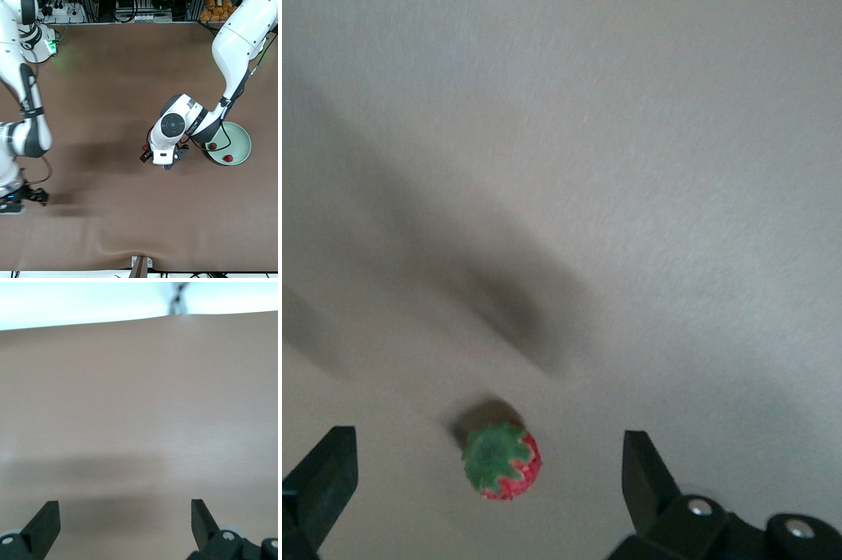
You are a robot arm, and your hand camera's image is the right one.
**Calculate the tool-frame translation, excluding approach, that aligns the gripper with the strawberry at (502,462). Use millimeters. Format: JSON Use signs: + is left and up.**
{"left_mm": -3, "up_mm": -12}

**Given the gripper's current pointing direction, how far ahead of the fingertips is the strawberry at (502,462)? Use millimeters. Format: JSON**
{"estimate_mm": 18}

